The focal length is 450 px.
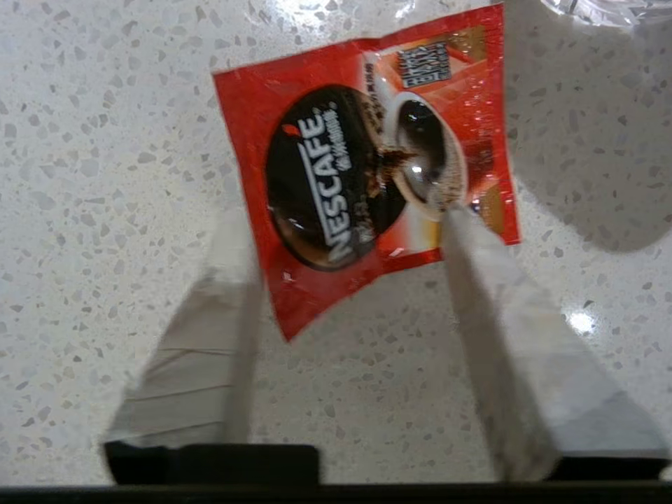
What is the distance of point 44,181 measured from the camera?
11.7cm

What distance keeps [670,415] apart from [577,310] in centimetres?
4.4

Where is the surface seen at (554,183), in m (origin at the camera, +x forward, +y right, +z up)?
(0.119, 0.057, 0.018)

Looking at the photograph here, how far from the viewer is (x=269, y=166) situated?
0.377 feet

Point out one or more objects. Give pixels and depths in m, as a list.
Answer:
- red sachet (369, 161): 0.116 m

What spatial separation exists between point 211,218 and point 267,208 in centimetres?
1.7

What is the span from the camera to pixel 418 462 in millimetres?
137

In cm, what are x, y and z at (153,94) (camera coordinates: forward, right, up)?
(11.3, -4.7, 4.0)

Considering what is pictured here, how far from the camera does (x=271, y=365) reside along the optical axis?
5.18 inches

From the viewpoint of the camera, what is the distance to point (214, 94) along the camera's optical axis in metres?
0.11

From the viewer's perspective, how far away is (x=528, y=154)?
0.12 meters

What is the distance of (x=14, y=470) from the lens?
5.34 inches

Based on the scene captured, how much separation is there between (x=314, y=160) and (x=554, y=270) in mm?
71

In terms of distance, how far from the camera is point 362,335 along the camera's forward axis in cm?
13.0
